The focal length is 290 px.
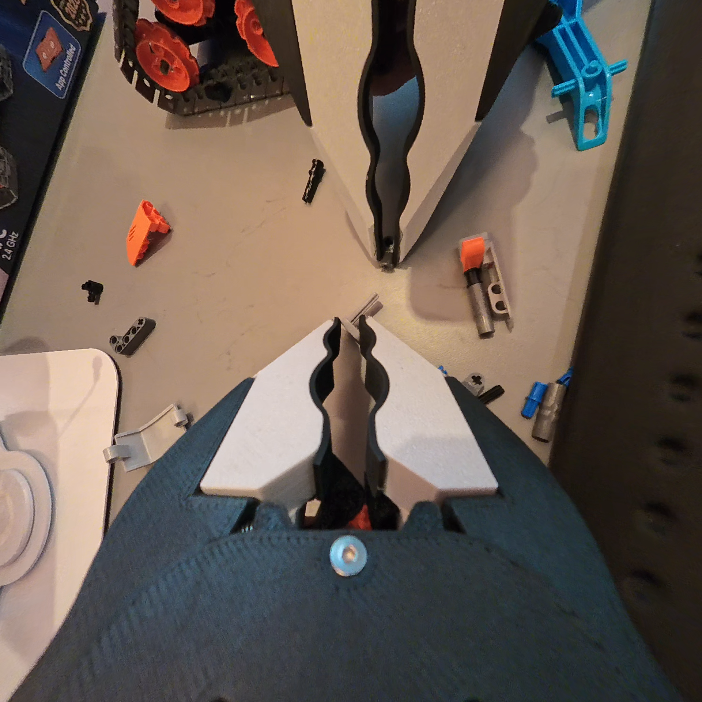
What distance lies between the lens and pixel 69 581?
0.604 ft

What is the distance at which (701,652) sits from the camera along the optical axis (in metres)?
0.09

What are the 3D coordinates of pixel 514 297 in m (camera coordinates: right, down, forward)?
(0.077, -0.025, 0.139)

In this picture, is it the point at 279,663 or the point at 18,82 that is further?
the point at 18,82

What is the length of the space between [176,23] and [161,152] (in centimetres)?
7.5

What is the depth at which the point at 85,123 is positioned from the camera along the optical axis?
0.824 ft

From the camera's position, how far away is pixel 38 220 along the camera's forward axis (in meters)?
0.25

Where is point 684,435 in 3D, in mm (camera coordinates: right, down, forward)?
(109, 28, 97)

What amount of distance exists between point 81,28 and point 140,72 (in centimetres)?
13.2

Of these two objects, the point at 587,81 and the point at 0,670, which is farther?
the point at 0,670

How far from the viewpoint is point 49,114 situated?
0.24 metres

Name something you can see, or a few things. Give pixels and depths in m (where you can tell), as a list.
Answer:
- tracked wheels (178, 64): 0.195 m
- short axle (366, 307)
- table (235, 243): 0.190 m
- tray (76, 399): 0.205 m

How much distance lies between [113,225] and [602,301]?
1.020 feet

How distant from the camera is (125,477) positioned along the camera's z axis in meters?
0.19

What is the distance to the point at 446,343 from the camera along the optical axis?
0.14m

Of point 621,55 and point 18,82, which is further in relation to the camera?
point 18,82

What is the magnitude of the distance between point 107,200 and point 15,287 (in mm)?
112

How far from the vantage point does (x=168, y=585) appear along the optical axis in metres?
0.05
